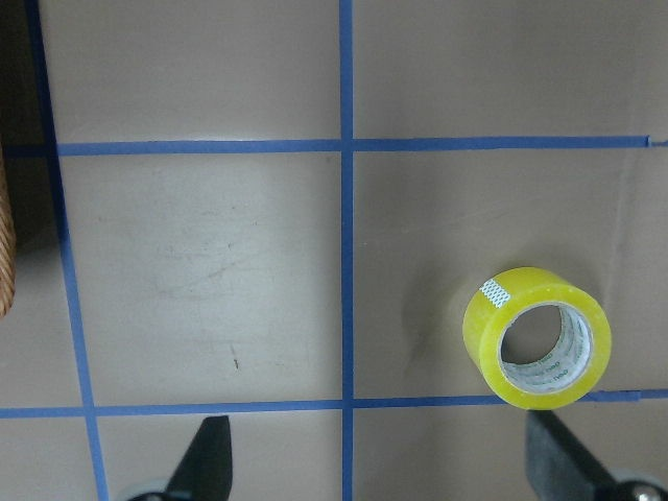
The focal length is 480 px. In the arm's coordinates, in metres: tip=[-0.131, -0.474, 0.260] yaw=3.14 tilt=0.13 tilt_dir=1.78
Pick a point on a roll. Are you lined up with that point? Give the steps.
Roll: at (538, 350)
Where the gripper would land: (342, 247)
Gap right in the picture ≈ 0.182 m
Gap up in the picture ≈ -0.102 m
Picture right, in the arm's axes = (cos(yaw), sin(yaw)) = (cos(3.14), sin(3.14)) = (-1.000, 0.002)
Picture up, in the arm's axes = (-sin(yaw), cos(yaw)) = (-0.002, -1.000)
Move = gap right × picture right + gap up × picture up = 0.182 × (-1.000, 0.002) + (-0.102) × (-0.002, -1.000) = (-0.182, 0.102) m
New position = tip + move = (-0.131, -0.474) + (-0.182, 0.102) = (-0.313, -0.372) m
Distance to move = √((-0.182)² + 0.102²) = 0.209 m
Lined up (within 0.02 m)? 0.209 ≥ 0.02, so no
